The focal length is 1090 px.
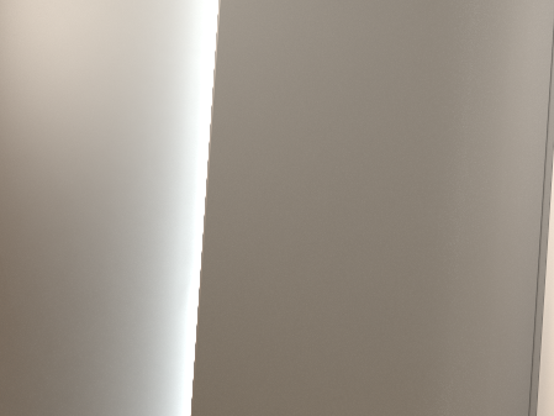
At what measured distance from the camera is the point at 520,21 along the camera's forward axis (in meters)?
2.51

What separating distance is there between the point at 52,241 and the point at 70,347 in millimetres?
240

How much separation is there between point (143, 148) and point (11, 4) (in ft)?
1.41

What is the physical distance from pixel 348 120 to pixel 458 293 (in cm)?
46

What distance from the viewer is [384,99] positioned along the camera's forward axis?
244 centimetres

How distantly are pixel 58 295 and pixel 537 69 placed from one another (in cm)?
120

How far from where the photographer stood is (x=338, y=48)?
2.42 metres

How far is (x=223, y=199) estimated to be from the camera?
7.72 ft

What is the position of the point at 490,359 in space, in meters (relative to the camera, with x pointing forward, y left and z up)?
(2.47, -0.49, -0.35)

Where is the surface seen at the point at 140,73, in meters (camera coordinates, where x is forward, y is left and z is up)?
(2.49, 0.31, 0.30)

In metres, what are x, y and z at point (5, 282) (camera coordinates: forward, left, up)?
(2.46, 0.60, -0.17)

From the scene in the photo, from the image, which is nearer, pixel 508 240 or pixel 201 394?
pixel 201 394

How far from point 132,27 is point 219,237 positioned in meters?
0.53

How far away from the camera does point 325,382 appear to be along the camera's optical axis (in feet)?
7.83

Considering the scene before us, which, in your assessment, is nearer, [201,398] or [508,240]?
[201,398]

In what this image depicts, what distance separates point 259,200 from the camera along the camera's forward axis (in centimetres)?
237

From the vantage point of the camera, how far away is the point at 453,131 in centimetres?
247

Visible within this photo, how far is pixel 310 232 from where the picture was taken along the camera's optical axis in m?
2.39

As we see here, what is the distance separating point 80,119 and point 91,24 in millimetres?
214

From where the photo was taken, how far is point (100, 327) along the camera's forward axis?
8.08ft

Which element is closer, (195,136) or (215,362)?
(215,362)
